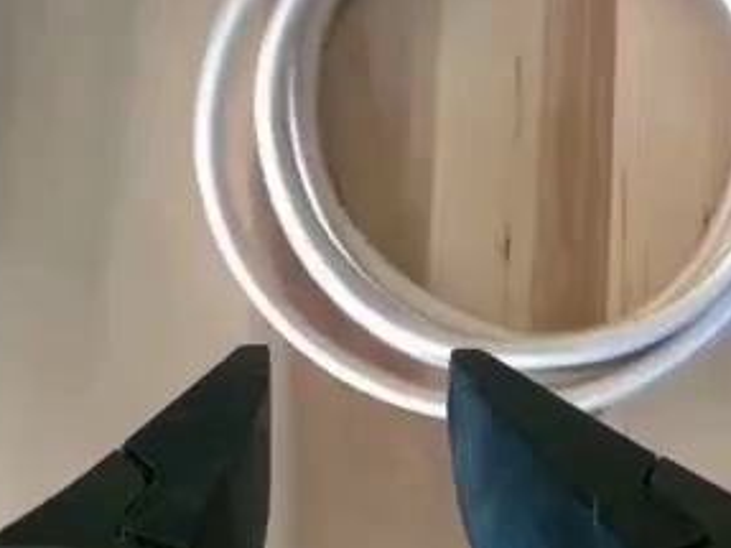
Query: Would the surface at [472, 353] be farther from the viewpoint than the surface at [77, 327]? Yes or no?
Result: no
Query: Is the surface at [212, 403] nearer to the point the photo was taken from than the surface at [362, 475]? Yes or no?
Result: yes
Query: what is distance of the surface at [304, 261] to the camera
Tell me briefly.
Result: It's about 0.192m away.
